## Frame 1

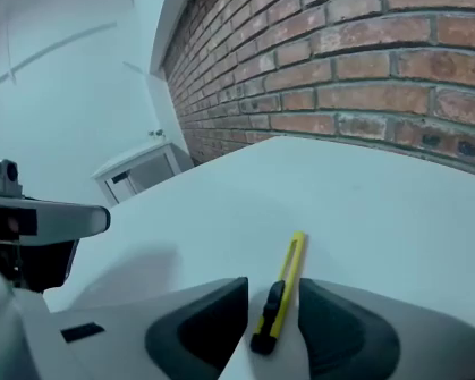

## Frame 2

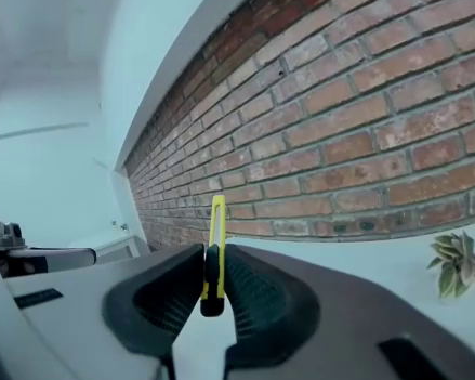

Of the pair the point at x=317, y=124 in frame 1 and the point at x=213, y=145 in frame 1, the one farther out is the point at x=213, y=145 in frame 1.
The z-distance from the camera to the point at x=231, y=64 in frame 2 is 41.6 centimeters.
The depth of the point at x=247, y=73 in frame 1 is 50.9 centimeters.
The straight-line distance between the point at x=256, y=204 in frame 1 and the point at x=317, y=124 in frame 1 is 28.1 centimeters.
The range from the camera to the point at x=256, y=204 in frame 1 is 21.7 centimeters.
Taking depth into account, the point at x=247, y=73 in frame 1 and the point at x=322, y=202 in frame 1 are 51.9 centimeters apart.
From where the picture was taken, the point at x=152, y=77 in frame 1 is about 153.9 centimeters away.
